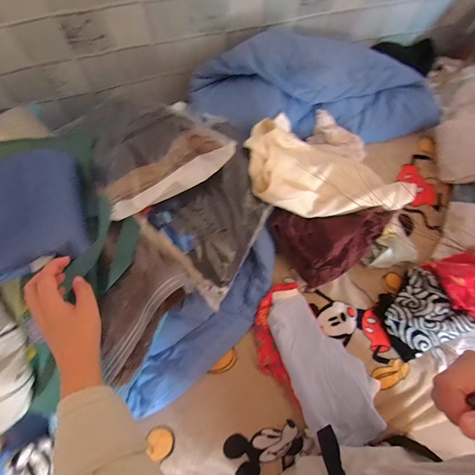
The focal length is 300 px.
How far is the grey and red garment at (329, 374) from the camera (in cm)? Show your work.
Endpoints: (262, 300), (373, 441)
True size ≈ 37.8 cm
Size in the image = √((373 - 262)² + (441 - 300)²) = 179 px
Distance from the camera = focal length × true size / size in the image = 300 × 37.8 / 179 = 63.4 cm
